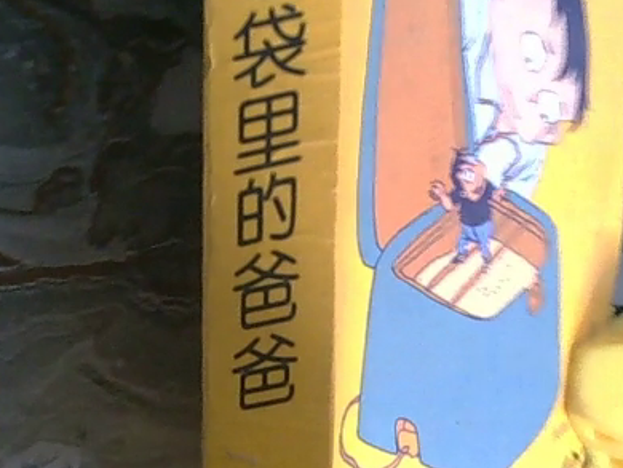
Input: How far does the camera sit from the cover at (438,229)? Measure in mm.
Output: 119 mm
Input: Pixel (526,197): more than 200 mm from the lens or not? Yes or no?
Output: No
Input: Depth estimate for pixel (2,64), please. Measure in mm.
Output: 88 mm
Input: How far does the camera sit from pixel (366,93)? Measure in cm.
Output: 11 cm
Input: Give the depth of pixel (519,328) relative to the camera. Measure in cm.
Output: 14 cm
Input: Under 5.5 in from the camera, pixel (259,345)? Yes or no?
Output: Yes
